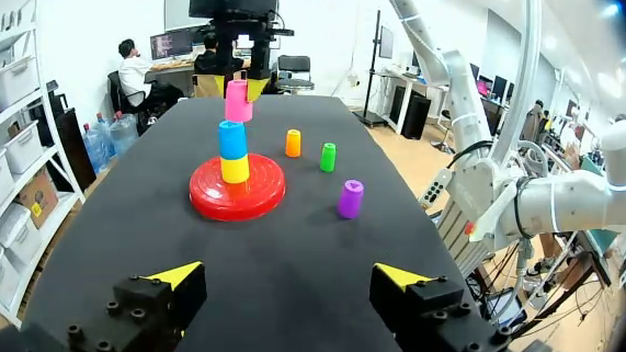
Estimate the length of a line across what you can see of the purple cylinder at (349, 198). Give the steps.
True span ≈ 6.3 cm
Edges: (345, 219), (354, 180)
Span in pixels = √((354 − 345)² + (219 − 180)²) = 40 px
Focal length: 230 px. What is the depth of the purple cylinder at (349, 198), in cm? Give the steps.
Distance = focal length × true span ÷ span in pixels = 230 × 6.3 ÷ 40 = 36.2 cm
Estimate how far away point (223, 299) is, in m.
0.24
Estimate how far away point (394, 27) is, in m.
2.65
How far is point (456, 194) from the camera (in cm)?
47.5
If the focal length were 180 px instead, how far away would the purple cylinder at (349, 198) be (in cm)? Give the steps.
Distance = focal length × true span ÷ span in pixels = 180 × 6.3 ÷ 40 = 28.4 cm
